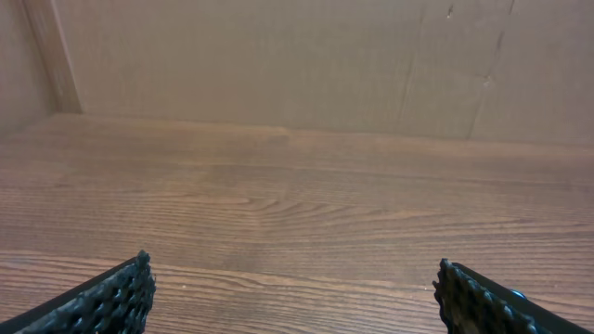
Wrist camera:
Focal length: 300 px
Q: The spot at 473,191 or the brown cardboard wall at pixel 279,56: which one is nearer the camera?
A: spot at 473,191
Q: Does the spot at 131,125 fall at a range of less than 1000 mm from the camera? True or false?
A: true
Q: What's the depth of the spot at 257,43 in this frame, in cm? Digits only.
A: 55.4
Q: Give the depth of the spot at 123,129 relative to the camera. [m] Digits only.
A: 0.581
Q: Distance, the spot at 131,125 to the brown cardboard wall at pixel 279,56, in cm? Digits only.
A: 32.6
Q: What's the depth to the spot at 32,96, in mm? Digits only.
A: 604
